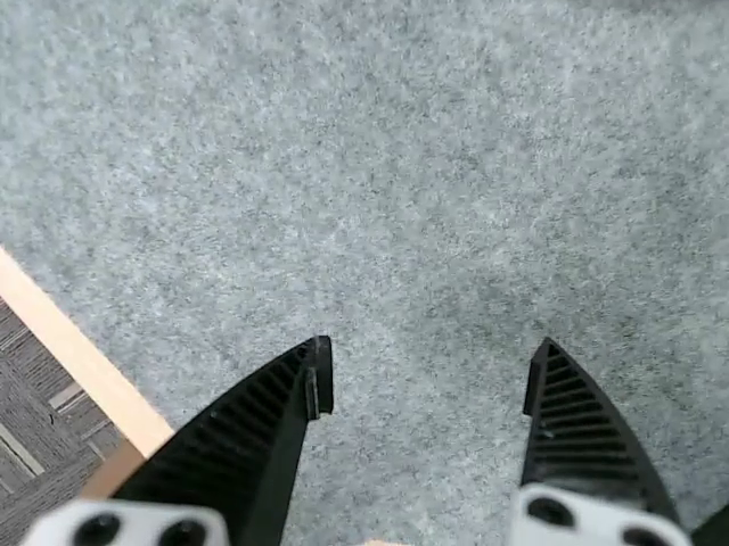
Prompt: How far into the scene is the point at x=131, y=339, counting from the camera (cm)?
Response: 21.8 cm

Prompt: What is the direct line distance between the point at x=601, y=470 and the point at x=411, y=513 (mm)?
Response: 166 mm

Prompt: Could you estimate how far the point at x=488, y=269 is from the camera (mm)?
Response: 200 mm

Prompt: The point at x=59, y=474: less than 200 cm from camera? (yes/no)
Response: yes

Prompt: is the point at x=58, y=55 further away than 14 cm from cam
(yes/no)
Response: yes

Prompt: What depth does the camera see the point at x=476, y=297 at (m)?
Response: 0.203 m

